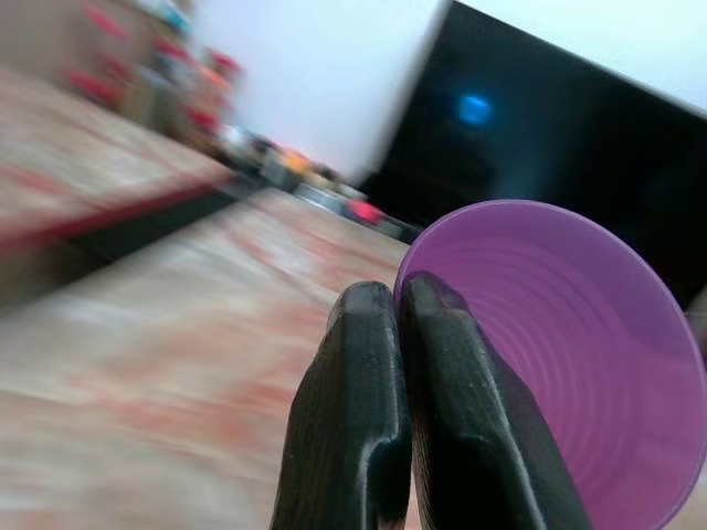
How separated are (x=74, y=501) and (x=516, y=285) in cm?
18.7

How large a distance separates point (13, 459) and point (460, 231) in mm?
198

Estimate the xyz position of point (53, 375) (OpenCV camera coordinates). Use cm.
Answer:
(-15.3, 5.5, 22.4)

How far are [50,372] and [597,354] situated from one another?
0.245 metres

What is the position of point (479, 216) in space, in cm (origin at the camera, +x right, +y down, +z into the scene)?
(3.1, -1.2, 11.3)

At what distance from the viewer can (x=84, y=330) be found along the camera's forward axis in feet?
0.854

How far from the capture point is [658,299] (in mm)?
108

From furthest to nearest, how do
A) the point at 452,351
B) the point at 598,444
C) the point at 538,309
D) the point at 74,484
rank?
the point at 74,484
the point at 538,309
the point at 598,444
the point at 452,351

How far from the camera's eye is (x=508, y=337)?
0.138 meters

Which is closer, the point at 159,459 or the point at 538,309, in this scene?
the point at 538,309

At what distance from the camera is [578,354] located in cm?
12.5

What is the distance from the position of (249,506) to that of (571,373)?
16.1 cm

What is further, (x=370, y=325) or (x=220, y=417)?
(x=220, y=417)

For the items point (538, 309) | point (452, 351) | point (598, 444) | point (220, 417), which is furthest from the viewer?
point (220, 417)

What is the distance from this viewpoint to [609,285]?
11.7 centimetres

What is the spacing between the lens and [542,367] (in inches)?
5.24

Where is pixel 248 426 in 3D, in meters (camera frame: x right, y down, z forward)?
(-0.062, 0.091, 0.253)

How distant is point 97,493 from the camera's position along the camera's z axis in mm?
183

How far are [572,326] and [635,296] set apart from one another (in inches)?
0.75

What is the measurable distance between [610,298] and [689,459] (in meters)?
0.041

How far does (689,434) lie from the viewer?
0.307ft

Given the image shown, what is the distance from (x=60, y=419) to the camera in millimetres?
205

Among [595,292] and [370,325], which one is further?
[595,292]
